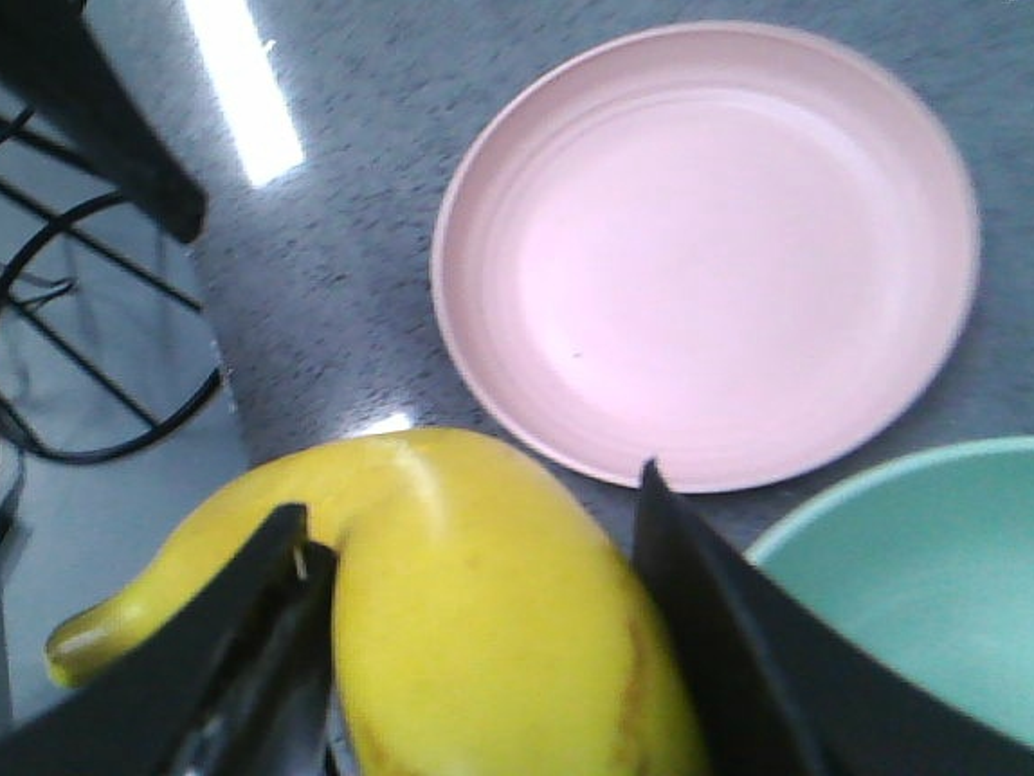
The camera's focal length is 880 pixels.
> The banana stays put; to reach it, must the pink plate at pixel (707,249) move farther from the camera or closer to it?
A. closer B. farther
A
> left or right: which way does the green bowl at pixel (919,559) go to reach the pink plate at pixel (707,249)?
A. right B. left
B
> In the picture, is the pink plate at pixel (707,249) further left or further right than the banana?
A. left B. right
B
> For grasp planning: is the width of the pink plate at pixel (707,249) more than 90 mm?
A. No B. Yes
B
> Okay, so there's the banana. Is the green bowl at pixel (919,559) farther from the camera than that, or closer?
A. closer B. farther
B
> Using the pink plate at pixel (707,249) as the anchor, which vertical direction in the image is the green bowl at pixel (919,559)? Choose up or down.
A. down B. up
A
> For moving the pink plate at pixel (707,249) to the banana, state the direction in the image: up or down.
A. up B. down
B
